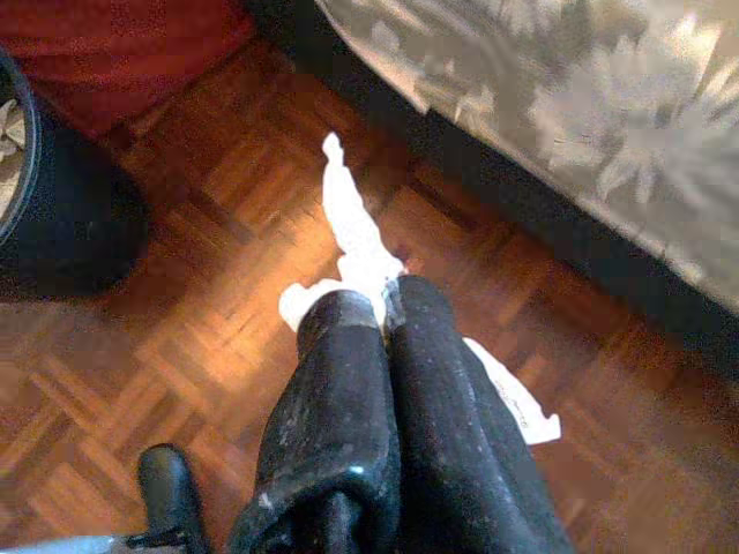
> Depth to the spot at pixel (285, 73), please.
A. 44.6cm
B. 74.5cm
B. 74.5cm
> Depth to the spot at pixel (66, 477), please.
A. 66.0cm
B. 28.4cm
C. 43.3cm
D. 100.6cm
A. 66.0cm
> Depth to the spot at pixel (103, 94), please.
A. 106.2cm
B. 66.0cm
B. 66.0cm
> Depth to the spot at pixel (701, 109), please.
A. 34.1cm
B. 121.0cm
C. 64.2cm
A. 34.1cm
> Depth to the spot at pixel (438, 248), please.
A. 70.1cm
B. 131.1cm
A. 70.1cm
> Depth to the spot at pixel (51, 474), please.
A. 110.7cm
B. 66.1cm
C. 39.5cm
B. 66.1cm
